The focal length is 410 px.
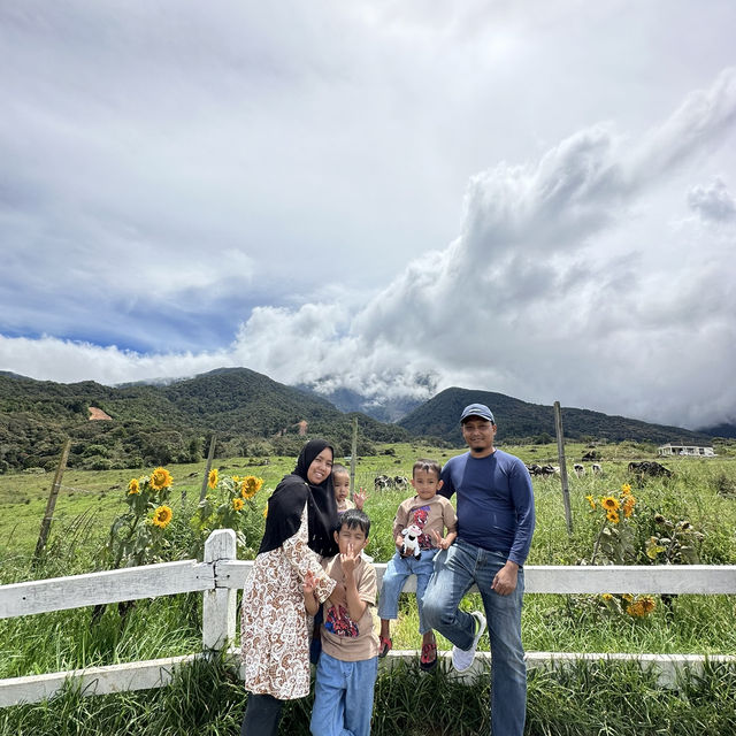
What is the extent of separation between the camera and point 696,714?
8.72 ft

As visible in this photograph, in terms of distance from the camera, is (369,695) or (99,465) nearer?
(369,695)

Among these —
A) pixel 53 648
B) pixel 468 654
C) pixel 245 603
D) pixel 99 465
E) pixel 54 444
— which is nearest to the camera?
pixel 245 603

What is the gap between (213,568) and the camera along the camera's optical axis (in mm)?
2877

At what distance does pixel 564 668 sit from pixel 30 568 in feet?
20.8

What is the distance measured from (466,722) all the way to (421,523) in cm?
130

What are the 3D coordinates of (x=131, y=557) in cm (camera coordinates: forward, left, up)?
(403, 233, -187)

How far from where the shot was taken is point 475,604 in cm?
434

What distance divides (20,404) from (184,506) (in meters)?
93.3

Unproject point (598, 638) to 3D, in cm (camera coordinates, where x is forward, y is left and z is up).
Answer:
(363, -205, -241)

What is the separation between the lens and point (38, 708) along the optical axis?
2.69 meters

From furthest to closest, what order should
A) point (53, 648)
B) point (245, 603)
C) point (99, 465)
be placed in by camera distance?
point (99, 465) → point (53, 648) → point (245, 603)

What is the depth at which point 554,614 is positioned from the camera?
13.9 feet

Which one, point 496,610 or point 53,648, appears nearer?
point 496,610

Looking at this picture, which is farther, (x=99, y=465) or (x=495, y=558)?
(x=99, y=465)

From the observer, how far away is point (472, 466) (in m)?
2.97

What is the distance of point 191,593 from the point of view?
416cm

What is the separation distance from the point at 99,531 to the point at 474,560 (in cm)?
863

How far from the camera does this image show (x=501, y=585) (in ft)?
8.46

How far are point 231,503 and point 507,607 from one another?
10.3 feet

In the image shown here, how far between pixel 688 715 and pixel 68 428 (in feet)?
271

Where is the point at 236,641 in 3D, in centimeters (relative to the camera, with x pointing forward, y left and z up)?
(354, 114, -237)

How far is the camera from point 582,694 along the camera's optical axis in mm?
2842
